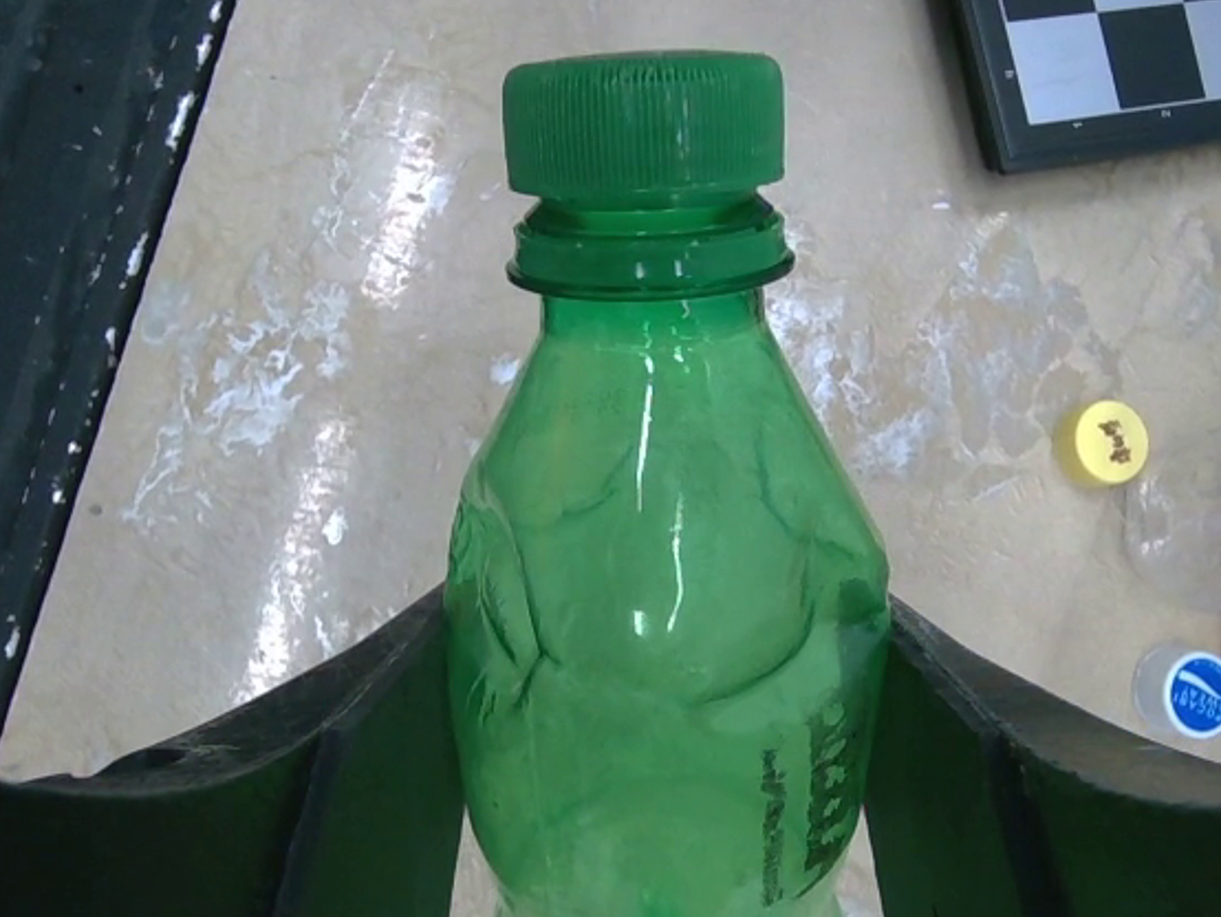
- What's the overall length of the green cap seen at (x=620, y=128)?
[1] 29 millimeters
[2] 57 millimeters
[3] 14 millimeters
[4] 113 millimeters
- 1
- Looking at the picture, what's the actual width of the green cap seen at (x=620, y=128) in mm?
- 13 millimeters
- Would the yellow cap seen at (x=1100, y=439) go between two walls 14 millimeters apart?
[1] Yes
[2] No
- 2
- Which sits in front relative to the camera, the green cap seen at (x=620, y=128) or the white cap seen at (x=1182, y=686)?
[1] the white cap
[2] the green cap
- 2
